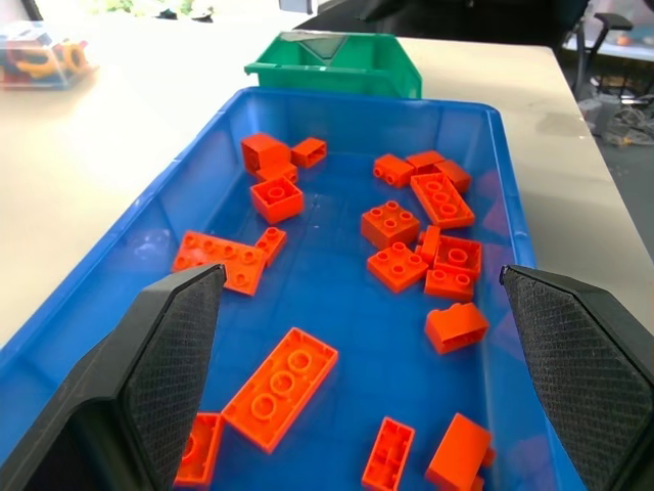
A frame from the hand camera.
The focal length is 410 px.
**Question:** Please tell me the depth of the spot at (183, 337) as seen from the camera. I need it in centimeters.
**Answer:** 7.5

**Question:** Range to the spot at (258, 297)? I need it in centimeters.
**Answer:** 26.1

**Question:** Which is further into the scene, the spot at (509, 260) or the spot at (545, 275)?
**Answer:** spot at (509, 260)

**Question:** What's the depth of the spot at (613, 257) in this frame? I need it in centimeters.
**Answer:** 29.2

